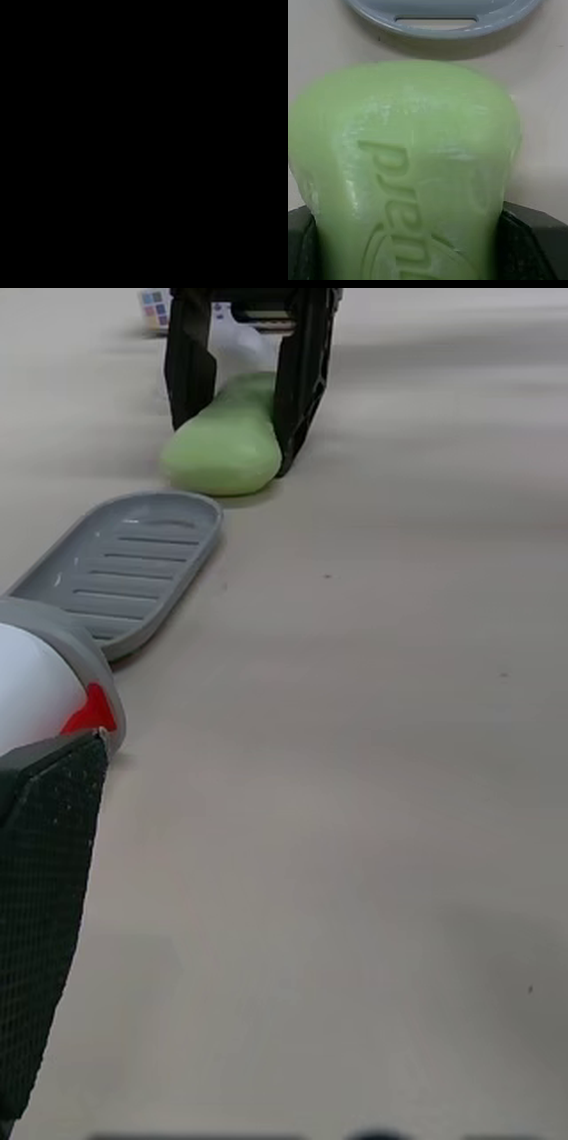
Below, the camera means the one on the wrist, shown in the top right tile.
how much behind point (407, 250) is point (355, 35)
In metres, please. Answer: 0.035
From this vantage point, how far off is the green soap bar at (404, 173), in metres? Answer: 0.081
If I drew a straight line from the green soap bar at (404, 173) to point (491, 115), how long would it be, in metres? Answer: 0.024
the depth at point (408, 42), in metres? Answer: 0.113
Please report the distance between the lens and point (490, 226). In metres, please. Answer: 0.085
